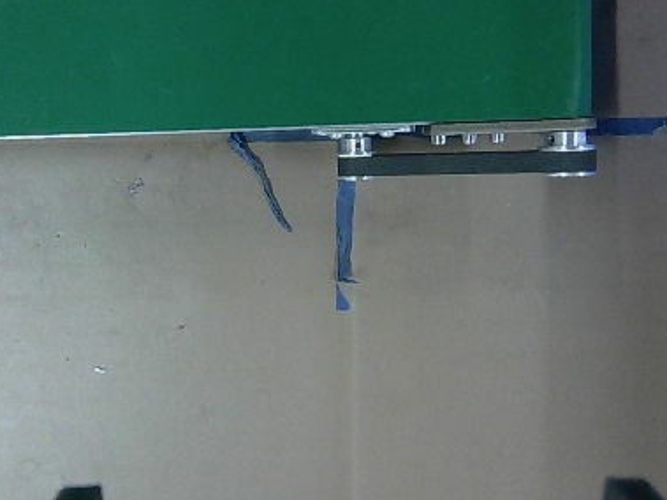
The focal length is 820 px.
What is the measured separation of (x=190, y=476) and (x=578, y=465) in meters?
0.23

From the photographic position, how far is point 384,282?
47.0 centimetres

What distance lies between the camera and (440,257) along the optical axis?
47.0 cm

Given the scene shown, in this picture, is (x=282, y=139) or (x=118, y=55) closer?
(x=118, y=55)

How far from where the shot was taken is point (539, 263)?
47.5cm

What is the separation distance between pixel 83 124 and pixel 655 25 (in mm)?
314

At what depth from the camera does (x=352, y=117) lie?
384 mm

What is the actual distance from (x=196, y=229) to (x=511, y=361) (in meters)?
0.20

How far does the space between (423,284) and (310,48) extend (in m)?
0.16

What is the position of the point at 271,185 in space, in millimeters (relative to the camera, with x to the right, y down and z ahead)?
(-35, -36, 457)

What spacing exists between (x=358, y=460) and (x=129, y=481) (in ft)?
0.44

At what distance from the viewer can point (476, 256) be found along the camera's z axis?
471 millimetres

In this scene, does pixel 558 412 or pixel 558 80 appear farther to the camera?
pixel 558 412

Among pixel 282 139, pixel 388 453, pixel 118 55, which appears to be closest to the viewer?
pixel 118 55

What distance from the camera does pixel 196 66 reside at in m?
0.38

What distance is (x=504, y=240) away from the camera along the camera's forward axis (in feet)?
1.55

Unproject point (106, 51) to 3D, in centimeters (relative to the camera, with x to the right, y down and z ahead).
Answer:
(-10.6, -9.2, 37.3)

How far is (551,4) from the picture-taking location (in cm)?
38.4

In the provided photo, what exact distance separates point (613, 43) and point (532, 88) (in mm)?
101

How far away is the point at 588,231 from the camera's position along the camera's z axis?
18.65 inches

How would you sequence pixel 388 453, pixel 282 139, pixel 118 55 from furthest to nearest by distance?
pixel 388 453
pixel 282 139
pixel 118 55

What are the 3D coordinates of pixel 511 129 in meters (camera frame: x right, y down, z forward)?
(0.084, -0.057, 0.389)

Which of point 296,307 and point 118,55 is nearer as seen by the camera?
point 118,55
